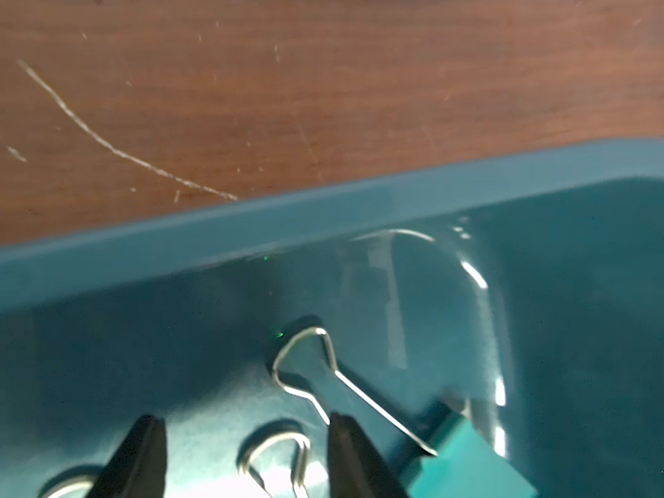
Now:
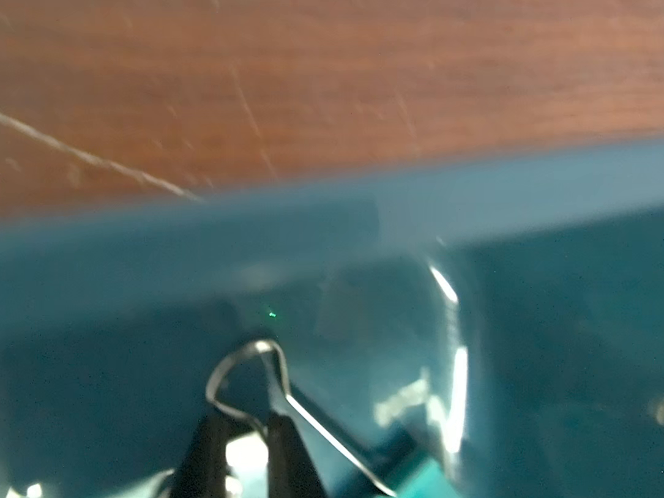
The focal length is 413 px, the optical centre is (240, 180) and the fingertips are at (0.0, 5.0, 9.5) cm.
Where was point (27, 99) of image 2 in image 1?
[144, 141]
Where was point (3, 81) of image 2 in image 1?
[127, 129]
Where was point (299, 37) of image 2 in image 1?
[342, 82]
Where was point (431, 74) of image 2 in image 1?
[447, 105]
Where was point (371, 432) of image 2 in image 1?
[412, 402]
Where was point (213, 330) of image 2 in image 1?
[273, 316]
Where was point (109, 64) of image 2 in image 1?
[202, 111]
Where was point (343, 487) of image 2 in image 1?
[394, 451]
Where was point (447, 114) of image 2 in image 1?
[463, 136]
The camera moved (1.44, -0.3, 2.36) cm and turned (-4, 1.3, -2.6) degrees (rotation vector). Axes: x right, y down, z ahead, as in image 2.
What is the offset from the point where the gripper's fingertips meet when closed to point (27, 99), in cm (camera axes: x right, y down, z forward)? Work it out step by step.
In image 1: (144, 141)
Lens distortion: small
With the camera's turn undone = (144, 141) rotated by (4, -1.3, 2.6) degrees = (136, 107)
Shift in x = 136 - 27 = 109 px
Pixels from centre = 136 - 240 = -104 px
Depth = (focal length · move right - pixels from centre · move ahead) / shift = (413 · 1.44 - (-104) · 2.36) / 109 = (594.72 - (-245.44)) / 109 = 840.16 / 109 = 7.7 cm
Right of the camera = (x - centre x) · depth / focal length = (27 - 240) · 7.7 / 413 = -4.0 cm
Down from the camera = (y - centre y) · depth / focal length = (99 - 180) · 7.7 / 413 = -1.5 cm
From the fingertips = (right, down, depth) - fingertips = (-4.0, -1.5, 7.7) - (0.0, 5.0, 9.5) = (-4.0, -6.5, -1.8) cm
If I closed now, would that point be between the fingertips? no
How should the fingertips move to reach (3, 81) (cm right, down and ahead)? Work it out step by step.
In image 1: (127, 129)
Lens distortion: small
With the camera's turn undone = (127, 129) rotated by (4, -1.3, 2.6) degrees = (119, 94)
Shift in x = 119 - 3 = 116 px
Pixels from centre = 119 - 240 = -121 px
Depth = (focal length · move right - pixels from centre · move ahead) / shift = (413 · 1.44 - (-121) · 2.36) / 116 = (594.72 - (-285.56)) / 116 = 880.28 / 116 = 7.6 cm
Right of the camera = (x - centre x) · depth / focal length = (3 - 240) · 7.6 / 413 = -4.4 cm
Down from the camera = (y - centre y) · depth / focal length = (81 - 180) · 7.6 / 413 = -1.8 cm
From the fingertips = (right, down, depth) - fingertips = (-4.4, -1.8, 7.6) - (0.0, 5.0, 9.5) = (-4.4, -6.8, -1.9) cm
If I closed now, would that point be between the fingertips? no
